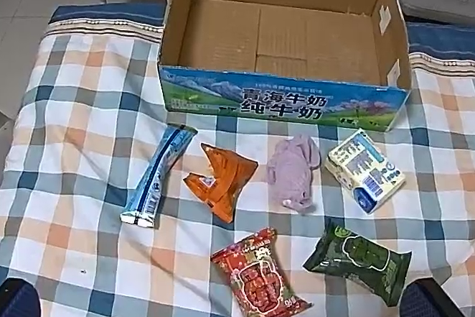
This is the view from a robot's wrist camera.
Suppose the image is rotated 180 degrees. Which of the purple soft toy or the red packet at 260,282 would end up nearer the bottom edge?
Answer: the purple soft toy
If you convert top-origin pixel y to y-up coordinates using y' = height - y, which has the smaller y', the purple soft toy or the red packet at 260,282?
Answer: the red packet
